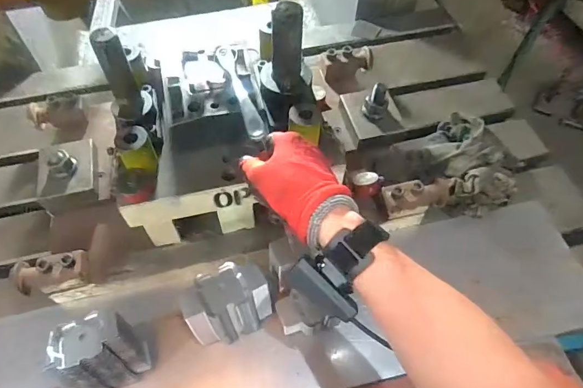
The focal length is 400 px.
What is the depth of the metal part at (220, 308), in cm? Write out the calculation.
Edges: (186, 323), (269, 283)
Physical size ~ 11.8 cm
Size in the image = sqrt((269 - 186)**2 + (323 - 283)**2) = 92 px
Distance = focal length * physical size / size in the image = 400 * 11.8 / 92 = 51.3 cm
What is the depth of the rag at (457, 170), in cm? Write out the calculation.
Edges: (381, 192), (516, 192)
Physical size ~ 21.9 cm
Size in the image = 516 - 381 = 135 px
Distance = focal length * physical size / size in the image = 400 * 21.9 / 135 = 64.9 cm
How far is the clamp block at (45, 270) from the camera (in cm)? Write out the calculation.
Edges: (12, 283), (89, 263)
Physical size ~ 10.5 cm
Size in the image = sqrt((89 - 12)**2 + (283 - 263)**2) = 80 px
Distance = focal length * physical size / size in the image = 400 * 10.5 / 80 = 52.5 cm
